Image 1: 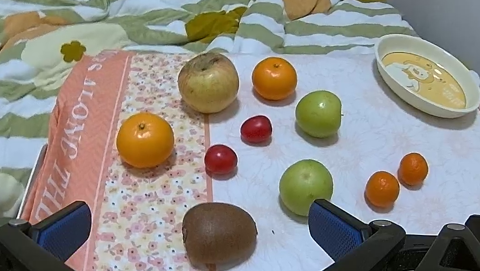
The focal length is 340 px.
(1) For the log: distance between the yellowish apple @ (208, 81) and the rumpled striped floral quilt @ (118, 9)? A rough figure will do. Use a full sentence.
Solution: distance from the yellowish apple @ (208, 81) to the rumpled striped floral quilt @ (118, 9) is roughly 74cm
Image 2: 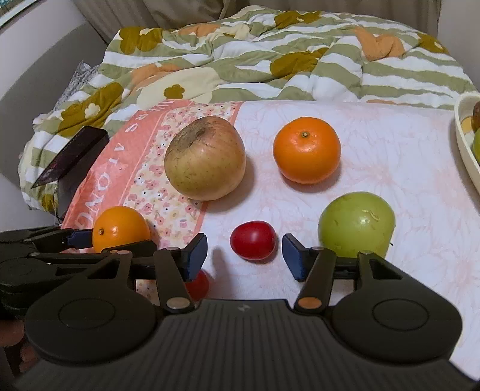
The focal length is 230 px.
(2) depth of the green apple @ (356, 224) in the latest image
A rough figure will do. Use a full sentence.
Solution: From the lens, the green apple @ (356, 224) in the latest image is about 12cm away.
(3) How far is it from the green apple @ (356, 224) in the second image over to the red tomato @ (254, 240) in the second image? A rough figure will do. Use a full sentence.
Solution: The real-world distance between the green apple @ (356, 224) in the second image and the red tomato @ (254, 240) in the second image is approximately 7cm.
